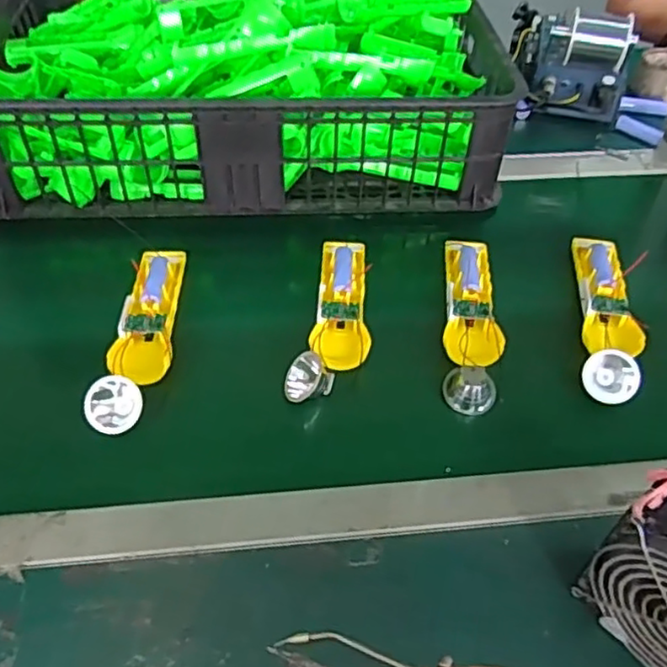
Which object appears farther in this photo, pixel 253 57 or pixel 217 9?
pixel 217 9

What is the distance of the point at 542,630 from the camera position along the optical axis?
0.433 meters

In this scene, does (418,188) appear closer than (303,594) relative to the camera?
No

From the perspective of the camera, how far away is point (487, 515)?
48.3 centimetres

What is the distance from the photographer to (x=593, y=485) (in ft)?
1.671

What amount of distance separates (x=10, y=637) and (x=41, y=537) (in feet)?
0.214

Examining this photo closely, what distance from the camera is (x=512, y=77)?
2.191 ft

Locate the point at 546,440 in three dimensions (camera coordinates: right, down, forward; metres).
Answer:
(0.197, 0.099, 0.610)

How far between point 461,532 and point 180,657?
206 mm

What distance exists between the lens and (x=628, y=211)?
843 mm

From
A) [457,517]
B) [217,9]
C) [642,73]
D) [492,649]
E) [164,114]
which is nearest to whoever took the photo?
[492,649]

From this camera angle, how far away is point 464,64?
2.677ft

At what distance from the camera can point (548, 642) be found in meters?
0.429

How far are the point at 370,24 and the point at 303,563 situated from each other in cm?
60.2

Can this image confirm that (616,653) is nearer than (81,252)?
Yes

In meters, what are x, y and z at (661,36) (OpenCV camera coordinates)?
(0.546, -0.494, 1.094)

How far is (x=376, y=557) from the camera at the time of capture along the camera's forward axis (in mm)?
462

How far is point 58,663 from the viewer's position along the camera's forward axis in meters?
0.406

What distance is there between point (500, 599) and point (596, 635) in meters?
0.066

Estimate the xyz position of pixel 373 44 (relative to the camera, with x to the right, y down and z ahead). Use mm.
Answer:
(43, -312, 708)

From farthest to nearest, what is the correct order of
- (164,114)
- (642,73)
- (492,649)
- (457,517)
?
(642,73) → (164,114) → (457,517) → (492,649)

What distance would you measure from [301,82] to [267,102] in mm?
39

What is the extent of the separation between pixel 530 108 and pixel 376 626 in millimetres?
686
